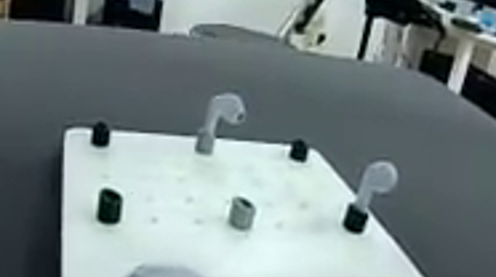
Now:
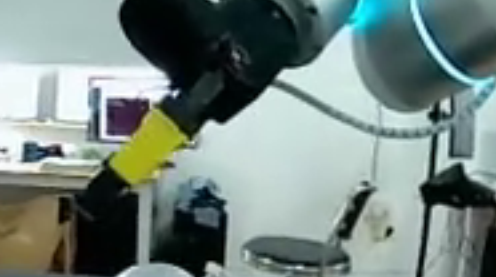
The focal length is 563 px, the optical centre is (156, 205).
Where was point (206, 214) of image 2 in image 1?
[142, 0]
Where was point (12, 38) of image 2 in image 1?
out of view
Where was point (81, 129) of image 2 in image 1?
out of view
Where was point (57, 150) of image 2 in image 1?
out of view
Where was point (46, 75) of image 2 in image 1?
out of view
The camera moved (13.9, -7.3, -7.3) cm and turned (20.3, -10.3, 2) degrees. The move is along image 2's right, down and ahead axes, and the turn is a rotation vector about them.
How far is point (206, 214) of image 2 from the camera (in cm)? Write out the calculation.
Same point in image 1: (142, 0)
Lens distortion: too large to triangulate
Estimated depth ≈ 263.0 cm
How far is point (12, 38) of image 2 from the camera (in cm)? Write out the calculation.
Same point in image 1: out of view, so can't triangulate
Estimated depth ≈ 288.3 cm
